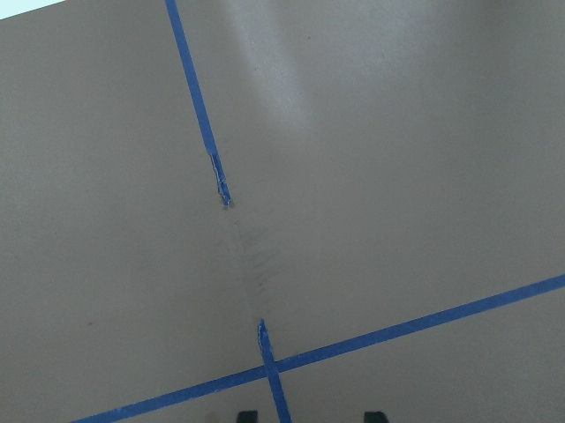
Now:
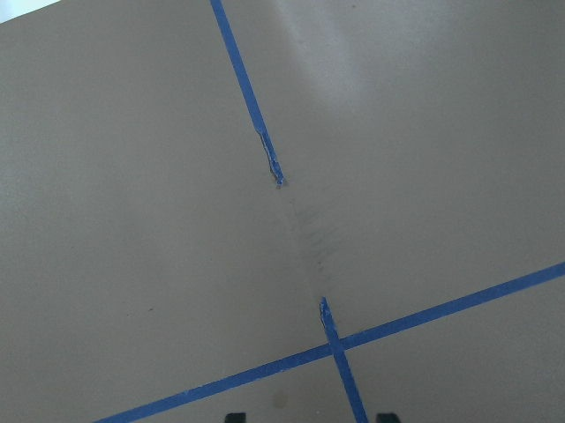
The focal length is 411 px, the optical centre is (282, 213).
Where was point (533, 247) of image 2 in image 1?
[466, 279]
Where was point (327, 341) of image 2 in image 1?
[262, 363]
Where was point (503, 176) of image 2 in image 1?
[441, 209]
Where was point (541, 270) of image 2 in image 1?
[473, 302]
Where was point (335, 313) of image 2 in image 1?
[272, 335]
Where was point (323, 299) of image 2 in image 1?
[261, 321]
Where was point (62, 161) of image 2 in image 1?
[11, 170]
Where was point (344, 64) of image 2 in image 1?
[297, 92]
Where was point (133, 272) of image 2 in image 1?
[74, 286]
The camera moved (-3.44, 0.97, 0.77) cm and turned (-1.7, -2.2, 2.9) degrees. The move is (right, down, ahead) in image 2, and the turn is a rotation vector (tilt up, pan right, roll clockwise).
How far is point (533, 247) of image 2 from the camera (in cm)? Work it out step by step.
In image 1: (466, 279)
Lens distortion: small
Without the rotation = (466, 279) rotated by (1.7, 2.2, -2.9) degrees = (487, 258)
Parallax in x = 487 - 533 = -46 px
Pixels from centre = 487 - 282 = 205 px
Depth = (focal length * move right - pixels from centre * move ahead) / parallax = (411 * (-3.44) - 205 * 0.77) / (-46) = (-1413.84 - 157.85) / (-46) = -1571.69 / (-46) = 34.2 cm
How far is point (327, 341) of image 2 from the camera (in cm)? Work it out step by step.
In image 1: (262, 363)
Lens distortion: small
Without the rotation = (262, 363) rotated by (1.7, 2.2, -2.9) degrees = (285, 350)
Parallax in x = 285 - 327 = -42 px
Pixels from centre = 285 - 282 = 3 px
Depth = (focal length * move right - pixels from centre * move ahead) / parallax = (411 * (-3.44) - 3 * 0.77) / (-42) = (-1413.84 - 2.31) / (-42) = -1416.15 / (-42) = 33.7 cm
